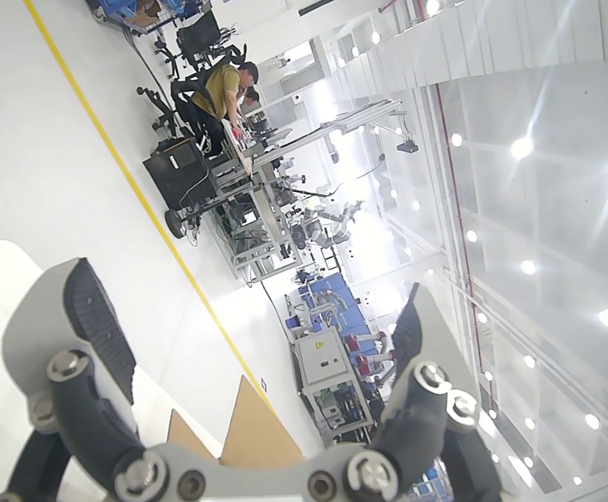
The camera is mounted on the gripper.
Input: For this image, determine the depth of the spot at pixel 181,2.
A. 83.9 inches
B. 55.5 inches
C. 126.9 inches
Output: C
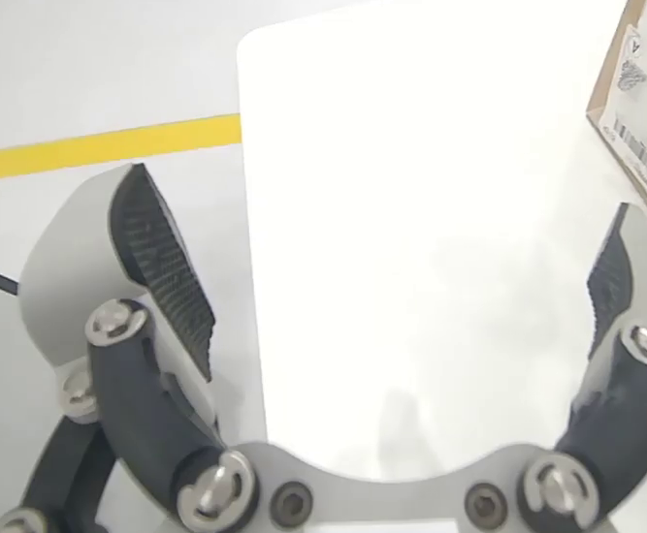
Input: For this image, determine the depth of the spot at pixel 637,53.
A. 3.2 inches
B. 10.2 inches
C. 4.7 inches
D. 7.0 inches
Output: B
